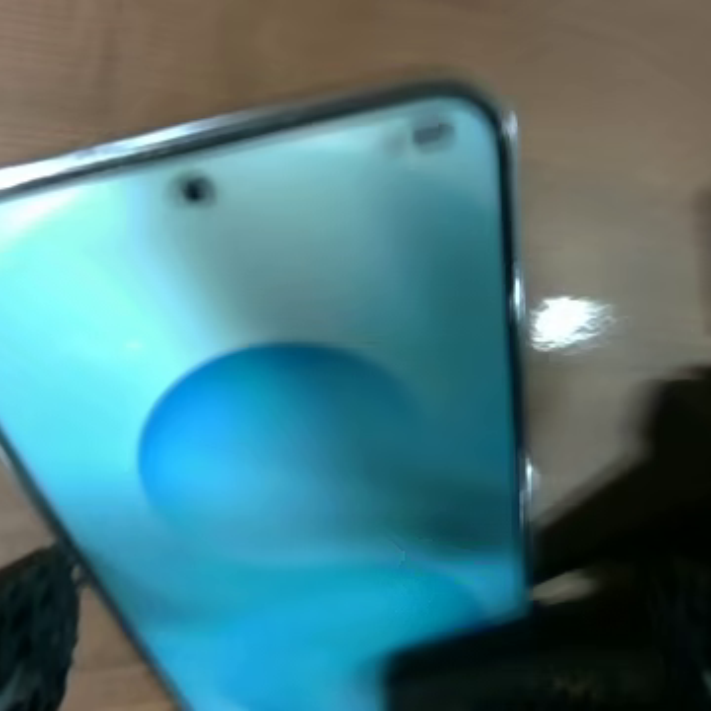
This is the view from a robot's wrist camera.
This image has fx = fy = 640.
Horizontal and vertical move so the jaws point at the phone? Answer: left by 1.9 cm, up by 4.5 cm
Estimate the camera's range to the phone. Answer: 7.7 cm
